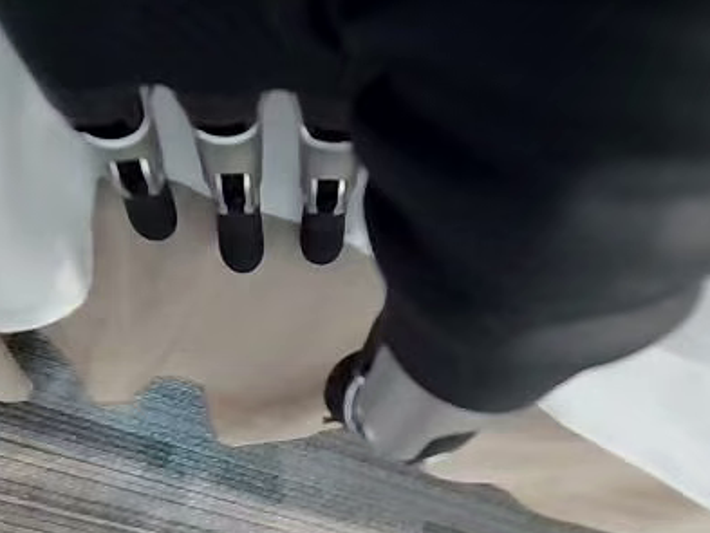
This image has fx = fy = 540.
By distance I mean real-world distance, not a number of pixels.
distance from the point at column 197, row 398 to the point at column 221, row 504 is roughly eleven centimetres
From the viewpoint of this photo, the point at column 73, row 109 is ten centimetres away.
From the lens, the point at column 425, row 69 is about six centimetres away.
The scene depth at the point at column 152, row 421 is forty-nine centimetres.
